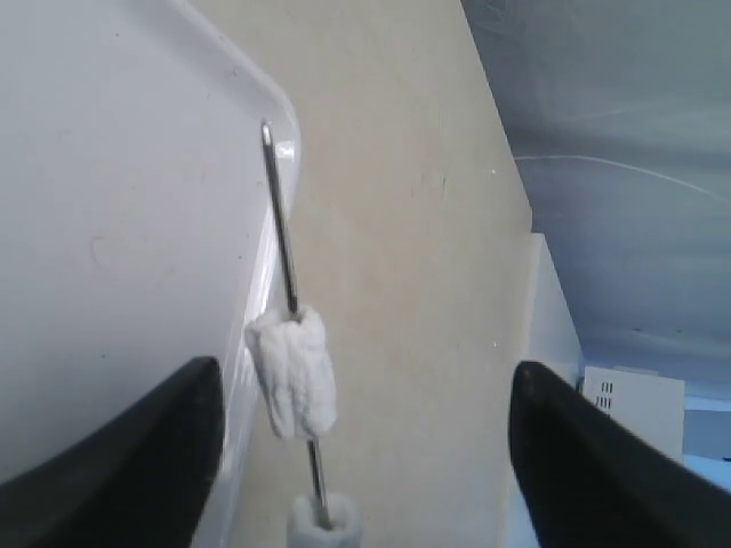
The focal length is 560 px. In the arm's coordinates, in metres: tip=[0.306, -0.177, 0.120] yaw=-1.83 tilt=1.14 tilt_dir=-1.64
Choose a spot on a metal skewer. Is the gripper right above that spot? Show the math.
Metal skewer: at (267, 142)
Spot straight below the gripper: (3, 323)
Offset right in the picture ≈ 0.138 m
Offset up in the picture ≈ 0.054 m
Picture right, in the arm's axes = (cos(yaw), sin(yaw)) = (cos(-1.83), sin(-1.83)) = (-0.256, -0.967)
Picture up, in the arm's axes = (-sin(yaw), cos(yaw)) = (0.967, -0.256)
Move = offset right × picture right + offset up × picture up = 0.138 × (-0.256, -0.967) + 0.054 × (0.967, -0.256) = (0.017, -0.147) m
New position = tip + move = (0.306, -0.177) + (0.017, -0.147) = (0.323, -0.324) m
Distance to move = √(0.017² + (-0.147)²) = 0.148 m
Lined up (within 0.02 m)? 0.148 ≥ 0.02, so no
